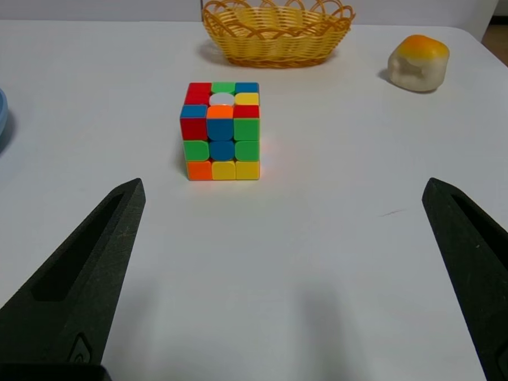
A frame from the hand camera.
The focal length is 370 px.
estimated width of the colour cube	5.6 centimetres
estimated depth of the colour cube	26.4 centimetres
